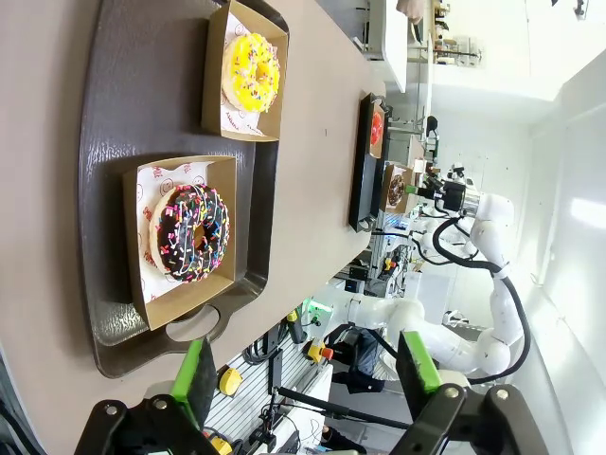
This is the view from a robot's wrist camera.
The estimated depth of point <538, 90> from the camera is 357 cm.
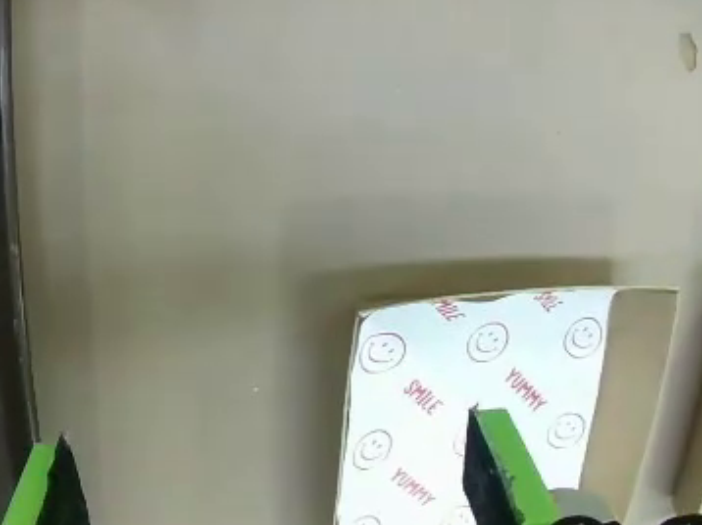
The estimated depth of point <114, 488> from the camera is 26 cm.
